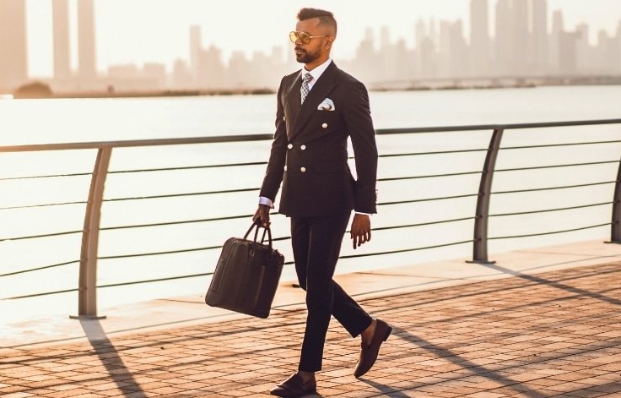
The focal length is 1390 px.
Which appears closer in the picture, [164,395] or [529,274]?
[164,395]

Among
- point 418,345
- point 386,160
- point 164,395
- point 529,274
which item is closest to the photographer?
point 164,395

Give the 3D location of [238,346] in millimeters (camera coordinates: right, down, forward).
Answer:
(-399, 813, 7707)

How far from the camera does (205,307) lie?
9.17 metres

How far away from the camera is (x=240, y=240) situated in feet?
21.8

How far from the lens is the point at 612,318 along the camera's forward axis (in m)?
8.52

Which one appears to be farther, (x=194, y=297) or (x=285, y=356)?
(x=194, y=297)

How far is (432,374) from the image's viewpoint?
687 centimetres

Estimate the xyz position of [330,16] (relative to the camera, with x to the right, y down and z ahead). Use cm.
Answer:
(9, -84, 646)

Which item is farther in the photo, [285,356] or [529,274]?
[529,274]

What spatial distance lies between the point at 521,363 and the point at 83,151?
67.2 meters

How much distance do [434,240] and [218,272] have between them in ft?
53.1

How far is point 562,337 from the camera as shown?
787 centimetres

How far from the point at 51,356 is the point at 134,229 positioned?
1825 cm

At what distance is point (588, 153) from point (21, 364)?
55639mm

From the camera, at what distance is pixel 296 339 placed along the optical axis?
26.0 ft

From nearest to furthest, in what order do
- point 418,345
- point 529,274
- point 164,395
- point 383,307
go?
1. point 164,395
2. point 418,345
3. point 383,307
4. point 529,274

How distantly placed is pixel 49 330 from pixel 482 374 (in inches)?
109

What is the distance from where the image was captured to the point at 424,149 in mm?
63327

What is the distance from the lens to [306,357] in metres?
6.48

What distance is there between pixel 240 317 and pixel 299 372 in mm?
2322

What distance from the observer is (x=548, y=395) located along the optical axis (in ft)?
20.8

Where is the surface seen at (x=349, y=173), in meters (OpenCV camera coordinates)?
(0.18, -0.12, 6.51)
